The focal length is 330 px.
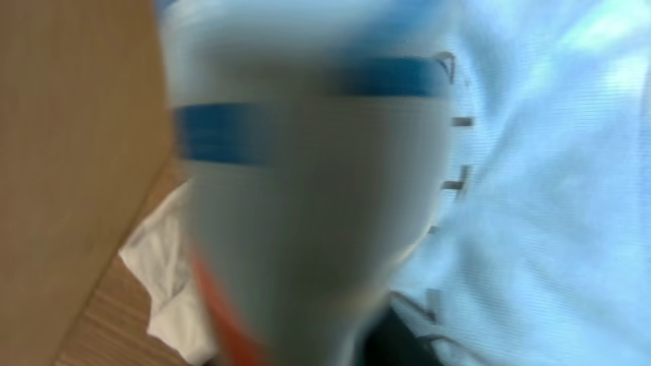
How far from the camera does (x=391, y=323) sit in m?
0.07

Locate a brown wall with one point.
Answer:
(71,133)

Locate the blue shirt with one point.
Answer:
(549, 204)

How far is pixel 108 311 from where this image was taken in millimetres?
277
